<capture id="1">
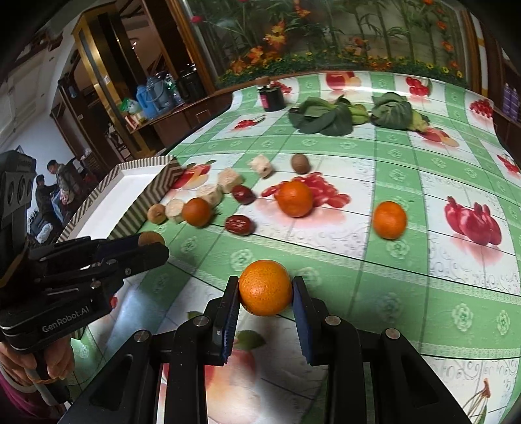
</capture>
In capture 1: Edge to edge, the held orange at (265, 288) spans 3cm.
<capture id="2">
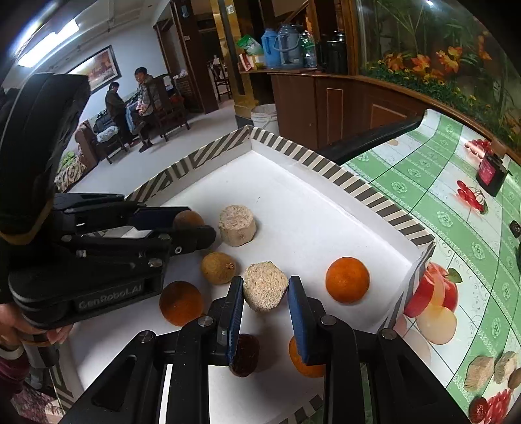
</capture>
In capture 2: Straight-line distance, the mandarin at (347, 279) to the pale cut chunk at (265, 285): 5cm.
